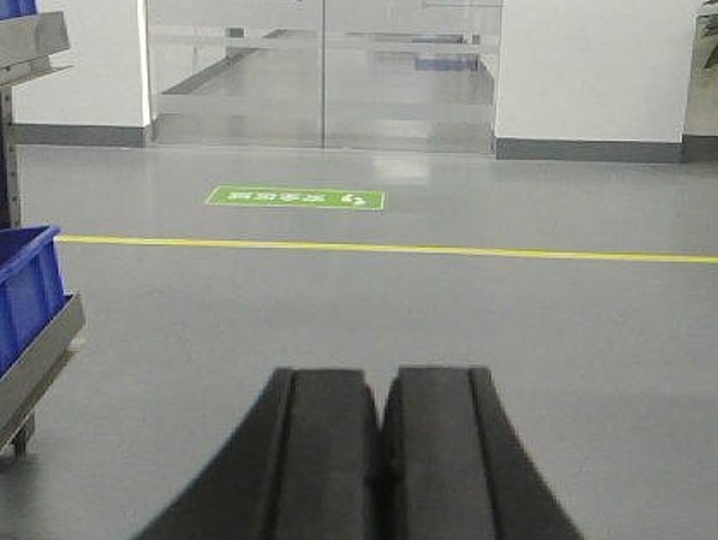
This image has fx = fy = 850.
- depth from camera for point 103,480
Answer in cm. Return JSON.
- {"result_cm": 169.7}
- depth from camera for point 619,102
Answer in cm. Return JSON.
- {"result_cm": 409.7}
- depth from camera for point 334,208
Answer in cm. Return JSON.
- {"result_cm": 337.8}
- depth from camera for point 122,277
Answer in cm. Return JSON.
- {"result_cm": 267.0}
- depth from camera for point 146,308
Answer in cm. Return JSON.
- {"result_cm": 244.3}
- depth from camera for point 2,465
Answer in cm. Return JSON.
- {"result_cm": 173.8}
